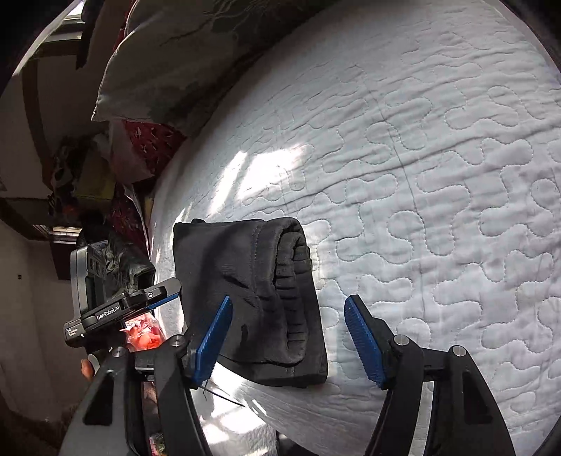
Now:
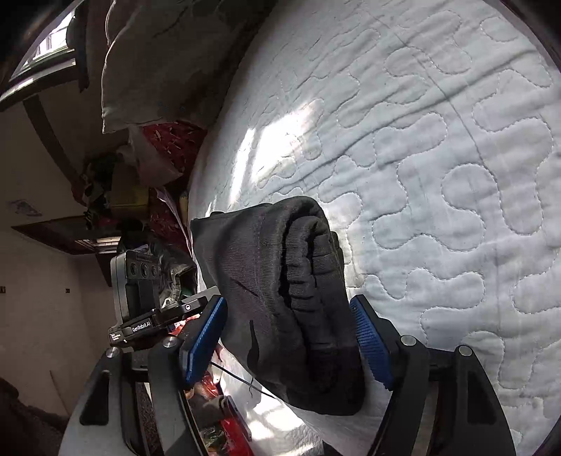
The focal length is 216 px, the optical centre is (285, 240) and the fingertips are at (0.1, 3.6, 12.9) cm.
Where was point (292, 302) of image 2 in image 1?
[277, 293]
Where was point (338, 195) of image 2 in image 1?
[313, 220]
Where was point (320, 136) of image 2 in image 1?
[306, 174]
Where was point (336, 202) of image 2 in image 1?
[311, 225]
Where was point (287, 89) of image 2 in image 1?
[283, 128]
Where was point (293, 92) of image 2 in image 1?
[288, 132]
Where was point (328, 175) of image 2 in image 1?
[307, 204]
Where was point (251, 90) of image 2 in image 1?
[247, 117]
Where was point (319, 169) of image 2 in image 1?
[300, 199]
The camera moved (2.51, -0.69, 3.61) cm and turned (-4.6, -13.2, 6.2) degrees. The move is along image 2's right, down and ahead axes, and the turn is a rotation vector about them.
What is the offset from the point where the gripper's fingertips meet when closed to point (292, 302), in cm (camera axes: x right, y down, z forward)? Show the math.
Same point in image 1: (277, 293)
Lens distortion: small
With the camera's turn undone = (277, 293) rotated by (4.6, 13.2, -6.2) degrees = (332, 274)
Shift in x = 332 - 292 = 40 px
Pixels from centre = 332 - 285 = 47 px
Depth = (focal length × move right - pixels from centre × move ahead) / shift = (216 × 2.51 - 47 × 3.61) / 40 = (542.16 - 169.67) / 40 = 372.49 / 40 = 9.3 cm
Right of the camera = (x - centre x) × depth / focal length = (292 - 285) × 9.3 / 216 = 0.3 cm
Down from the camera = (y - centre y) × depth / focal length = (302 - 240) × 9.3 / 216 = 2.7 cm
Offset = (right, down, depth) - fingertips = (0.3, 2.7, 9.3) - (0.1, 3.6, 12.9) = (0.2, -0.9, -3.6) cm
Between the fingers? maybe
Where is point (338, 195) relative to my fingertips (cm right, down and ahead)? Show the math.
Same point in image 1: (313, 220)
Lens distortion: small
With the camera's turn undone = (313, 220) rotated by (4.6, 13.2, -6.2) degrees = (363, 195)
Shift in x = 363 - 338 = 25 px
Pixels from centre = 363 - 285 = 78 px
Depth = (focal length × move right - pixels from centre × move ahead) / shift = (216 × 2.51 - 78 × 3.61) / 25 = (542.16 - 281.58) / 25 = 260.58 / 25 = 10.4 cm
Right of the camera = (x - centre x) × depth / focal length = (338 - 285) × 10.4 / 216 = 2.6 cm
Down from the camera = (y - centre y) × depth / focal length = (195 - 240) × 10.4 / 216 = -2.2 cm
Offset = (right, down, depth) - fingertips = (2.6, -2.2, 10.4) - (0.1, 3.6, 12.9) = (2.5, -5.8, -2.5) cm
Between the fingers? no
